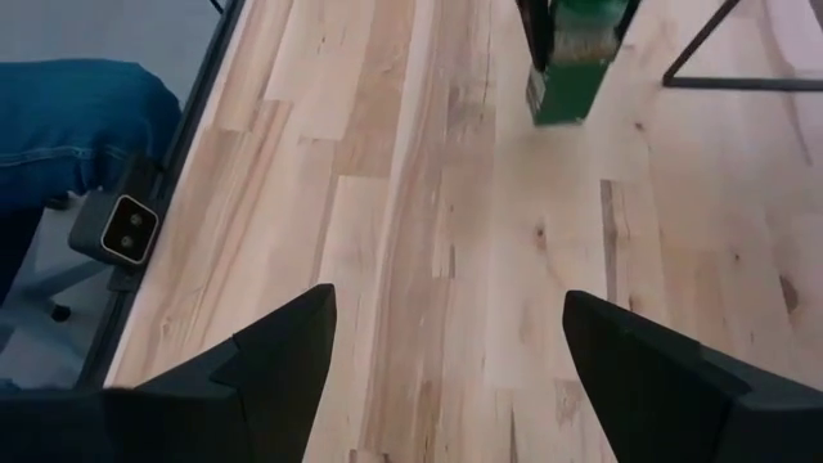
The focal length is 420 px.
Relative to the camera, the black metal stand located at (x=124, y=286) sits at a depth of 0.325m.
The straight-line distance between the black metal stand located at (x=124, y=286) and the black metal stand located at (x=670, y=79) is 0.503m.
